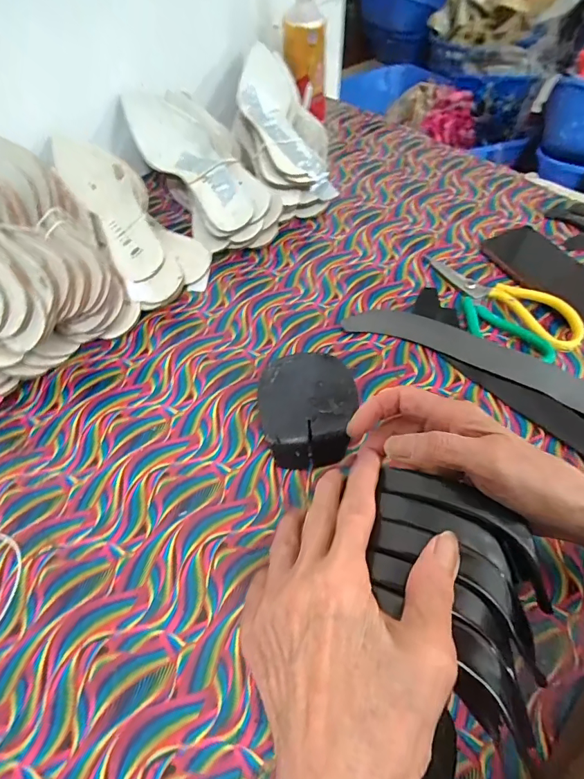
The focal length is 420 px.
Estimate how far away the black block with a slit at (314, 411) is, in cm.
38.3
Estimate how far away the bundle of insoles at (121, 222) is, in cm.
51.5
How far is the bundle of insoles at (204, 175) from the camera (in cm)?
54.7
